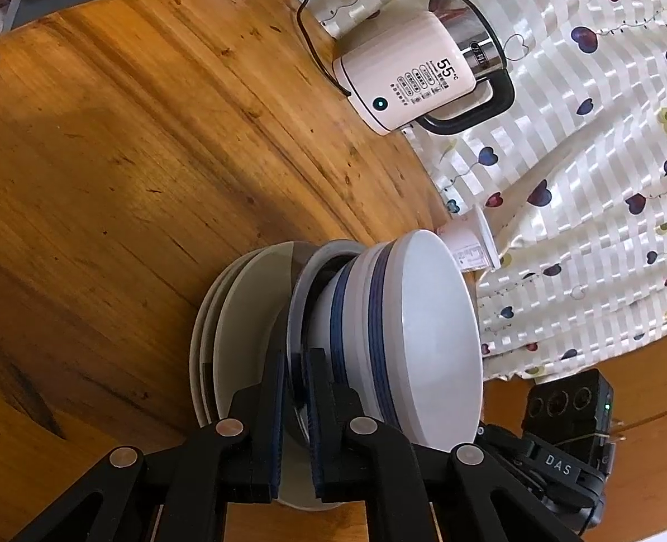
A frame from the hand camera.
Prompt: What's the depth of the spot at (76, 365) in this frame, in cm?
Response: 10.5 centimeters, roughly.

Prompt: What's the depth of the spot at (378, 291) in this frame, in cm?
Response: 12.4 centimeters, roughly.

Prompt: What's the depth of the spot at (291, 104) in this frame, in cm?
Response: 30.7 centimeters, roughly.

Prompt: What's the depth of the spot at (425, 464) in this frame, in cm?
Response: 7.3 centimeters, roughly.

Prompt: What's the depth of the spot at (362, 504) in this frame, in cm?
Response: 22.2 centimeters, roughly.

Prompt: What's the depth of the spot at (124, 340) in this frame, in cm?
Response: 12.6 centimeters, roughly.

